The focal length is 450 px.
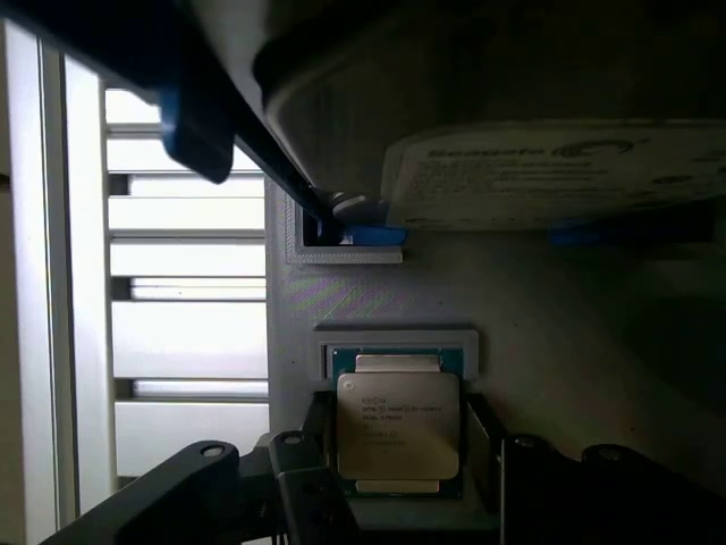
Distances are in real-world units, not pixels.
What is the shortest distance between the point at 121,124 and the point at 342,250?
0.355ft

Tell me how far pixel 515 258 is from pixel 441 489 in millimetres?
85

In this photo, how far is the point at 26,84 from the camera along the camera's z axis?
16.3 centimetres

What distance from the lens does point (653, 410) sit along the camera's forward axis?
0.16 metres

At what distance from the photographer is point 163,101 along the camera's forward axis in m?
0.03

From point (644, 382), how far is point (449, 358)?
0.244 feet

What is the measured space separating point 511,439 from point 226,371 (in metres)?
0.11

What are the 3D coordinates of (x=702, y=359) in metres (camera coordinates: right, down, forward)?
(0.123, 0.029, 0.159)

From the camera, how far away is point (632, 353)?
0.525 feet

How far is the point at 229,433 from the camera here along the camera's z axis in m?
0.17

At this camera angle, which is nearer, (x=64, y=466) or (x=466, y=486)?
(x=466, y=486)

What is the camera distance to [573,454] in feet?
0.53

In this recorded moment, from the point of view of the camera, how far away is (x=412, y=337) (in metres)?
0.15

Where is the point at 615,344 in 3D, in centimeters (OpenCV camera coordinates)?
(9.1, 2.4, 16.0)

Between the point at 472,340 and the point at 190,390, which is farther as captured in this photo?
the point at 190,390

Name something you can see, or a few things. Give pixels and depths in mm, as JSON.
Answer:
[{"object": "cpu", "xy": [397, 424], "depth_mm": 148}]

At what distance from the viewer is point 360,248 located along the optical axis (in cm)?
12.2

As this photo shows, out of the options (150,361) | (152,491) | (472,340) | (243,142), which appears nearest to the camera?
(243,142)
